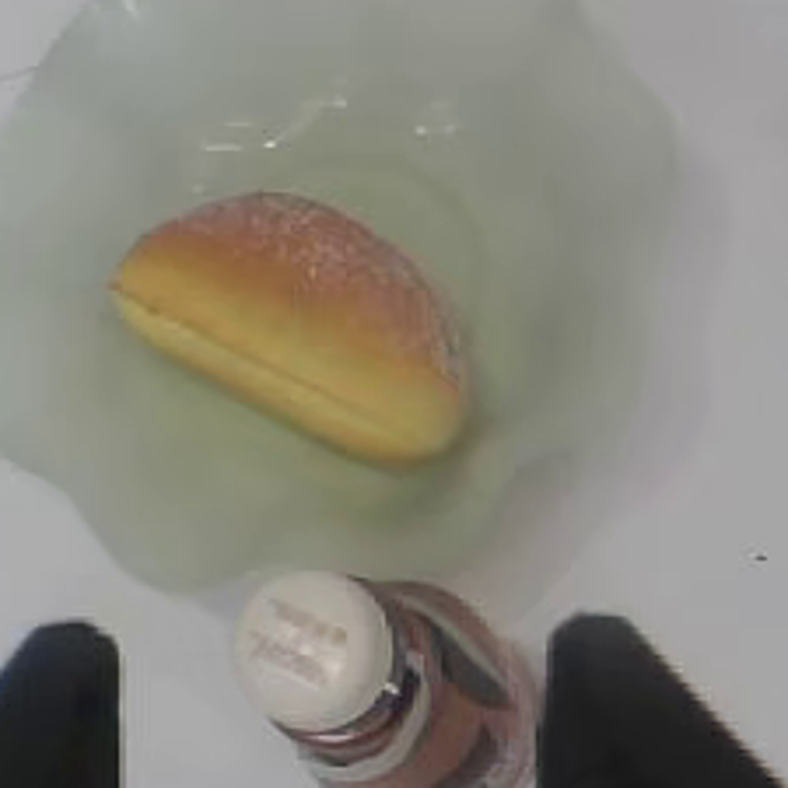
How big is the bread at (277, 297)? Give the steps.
Physical size ≈ 10.5 cm
Endpoints: (158, 228), (464, 405)
Apparent size = √((464 - 158)² + (405 - 228)²) = 354 px
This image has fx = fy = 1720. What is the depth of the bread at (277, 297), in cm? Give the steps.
Distance = focal length × physical size / apparent size = 1720 × 10.5 / 354 = 51.0 cm
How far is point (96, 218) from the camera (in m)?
0.554
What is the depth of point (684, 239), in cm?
53.1
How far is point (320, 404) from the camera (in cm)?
49.1
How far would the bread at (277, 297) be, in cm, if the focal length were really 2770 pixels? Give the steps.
Distance = focal length × physical size / apparent size = 2770 × 10.5 / 354 = 82.2 cm
